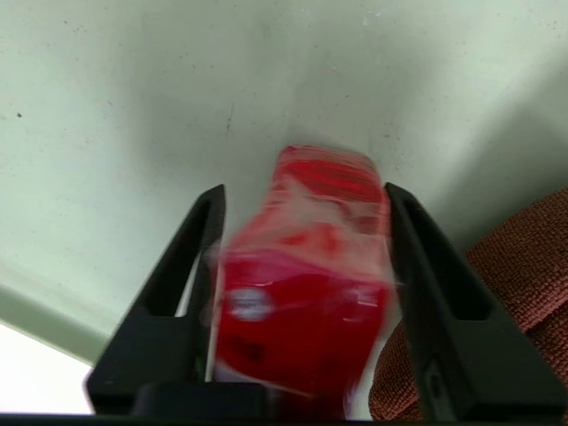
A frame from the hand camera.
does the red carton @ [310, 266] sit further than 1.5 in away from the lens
yes
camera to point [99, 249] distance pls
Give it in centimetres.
16.0 cm
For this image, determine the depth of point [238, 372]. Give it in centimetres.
7.4 cm
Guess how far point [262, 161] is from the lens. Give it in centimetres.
14.5 cm
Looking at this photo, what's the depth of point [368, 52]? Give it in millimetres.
131 mm
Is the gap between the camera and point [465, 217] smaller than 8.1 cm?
no
